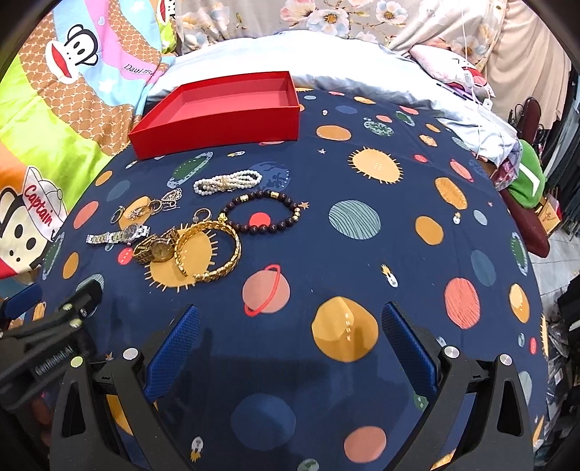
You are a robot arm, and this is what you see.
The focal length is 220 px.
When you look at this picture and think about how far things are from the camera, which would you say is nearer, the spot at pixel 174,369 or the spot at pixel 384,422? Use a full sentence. Comparing the spot at pixel 174,369 with the spot at pixel 384,422, the nearer to the camera is the spot at pixel 174,369.
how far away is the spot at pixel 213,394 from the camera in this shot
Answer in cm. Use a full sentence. Relative to the camera, the spot at pixel 213,394 sits at a depth of 11.8 centimeters.
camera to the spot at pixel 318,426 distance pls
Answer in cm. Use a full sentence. From where the picture was taken, the spot at pixel 318,426 is about 10.7 centimeters away.
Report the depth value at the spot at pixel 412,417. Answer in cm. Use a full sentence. The spot at pixel 412,417 lies at roughly 10.5 centimeters from the camera.
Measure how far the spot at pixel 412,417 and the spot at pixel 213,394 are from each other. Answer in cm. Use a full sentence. The vector from the spot at pixel 412,417 to the spot at pixel 213,394 has a length of 13.9 centimeters.
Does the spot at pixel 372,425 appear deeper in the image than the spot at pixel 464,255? no
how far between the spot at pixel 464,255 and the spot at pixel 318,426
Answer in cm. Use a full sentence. The real-world distance between the spot at pixel 464,255 and the spot at pixel 318,426 is approximately 20.4 centimeters.
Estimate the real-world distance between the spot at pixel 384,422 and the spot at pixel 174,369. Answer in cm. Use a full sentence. The spot at pixel 174,369 lies at a distance from the spot at pixel 384,422 of about 13.5 centimeters.
